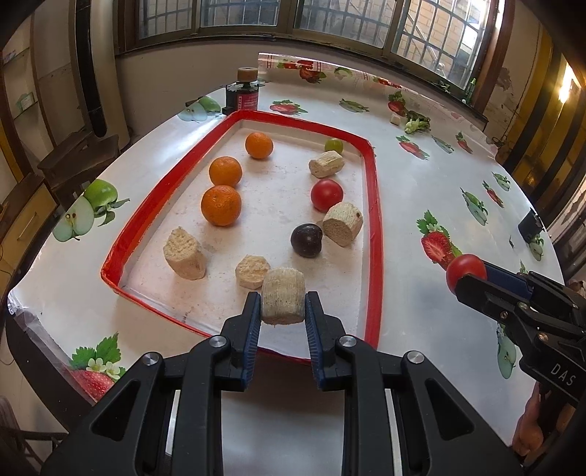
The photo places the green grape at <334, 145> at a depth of 27.9 centimetres.
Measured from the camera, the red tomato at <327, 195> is 21.0 centimetres away.
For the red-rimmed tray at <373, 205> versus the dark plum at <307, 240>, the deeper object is the red-rimmed tray.
